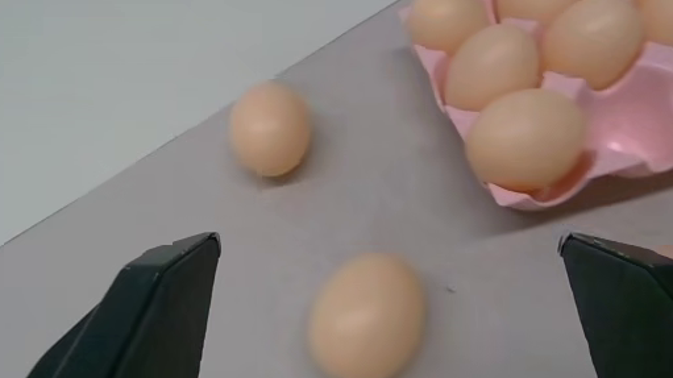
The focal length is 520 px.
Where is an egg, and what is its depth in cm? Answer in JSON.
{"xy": [369, 310], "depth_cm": 16.9}
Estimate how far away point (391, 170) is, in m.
0.244
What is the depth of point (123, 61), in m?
0.327
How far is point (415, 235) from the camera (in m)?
0.220
